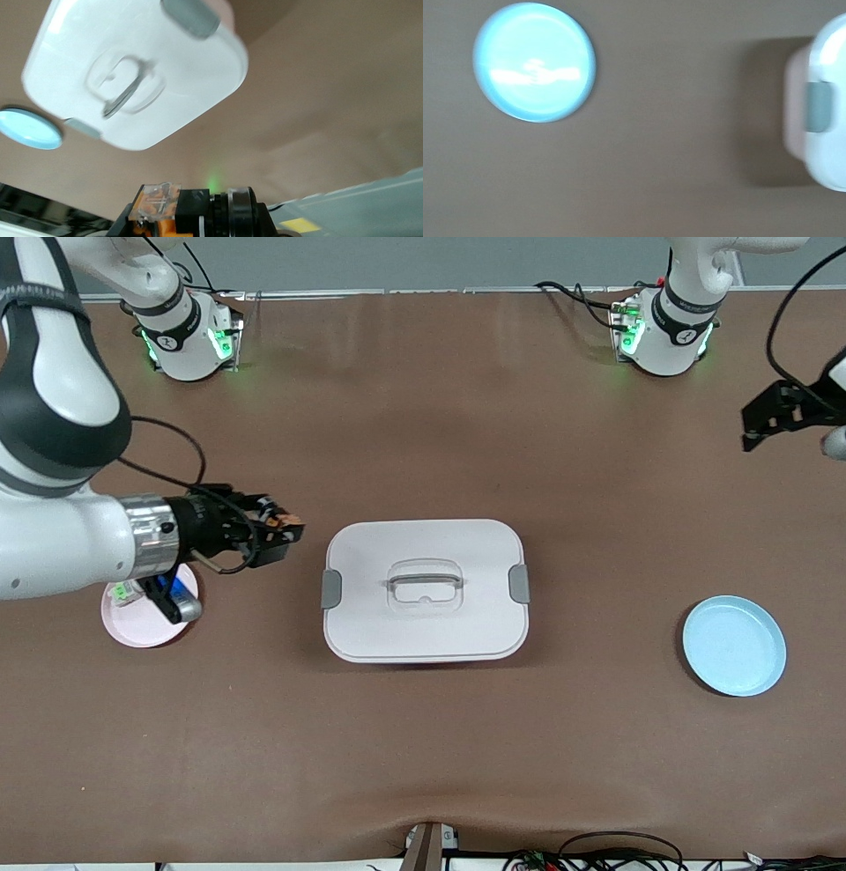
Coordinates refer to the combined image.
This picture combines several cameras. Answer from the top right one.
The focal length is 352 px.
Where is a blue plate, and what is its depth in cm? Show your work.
Location: (535, 61)
Endpoints: (473, 62), (595, 62)
Size in the image = 595 - 473 = 122 px
Actual size ≈ 19.7 cm
Distance = focal length × actual size / size in the image = 352 × 19.7 / 122 = 56.8 cm
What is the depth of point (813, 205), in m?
0.643
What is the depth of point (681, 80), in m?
0.591
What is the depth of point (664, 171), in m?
0.620
